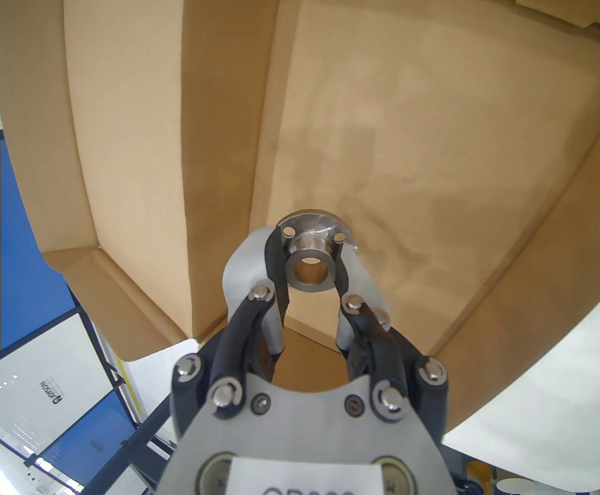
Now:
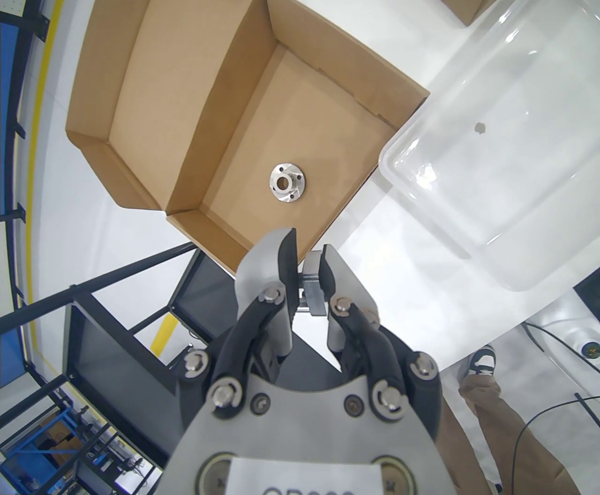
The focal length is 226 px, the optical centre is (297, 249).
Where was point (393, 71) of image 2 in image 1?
out of view
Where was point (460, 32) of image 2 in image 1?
out of view
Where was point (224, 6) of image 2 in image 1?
out of view
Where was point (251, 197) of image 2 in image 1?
hidden
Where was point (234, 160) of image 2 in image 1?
[274, 217]
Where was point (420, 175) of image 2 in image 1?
out of view
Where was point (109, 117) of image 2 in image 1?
[88, 213]
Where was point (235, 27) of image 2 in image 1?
out of view
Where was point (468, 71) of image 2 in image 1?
out of view
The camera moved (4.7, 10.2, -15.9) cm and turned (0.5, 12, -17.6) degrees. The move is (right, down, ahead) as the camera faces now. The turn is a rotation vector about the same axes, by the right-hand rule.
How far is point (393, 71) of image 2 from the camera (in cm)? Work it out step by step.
In image 1: out of view, so can't triangulate
Depth ≈ 19.8 cm
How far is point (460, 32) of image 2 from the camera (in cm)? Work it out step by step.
In image 1: out of view, so can't triangulate
Depth ≈ 22.4 cm
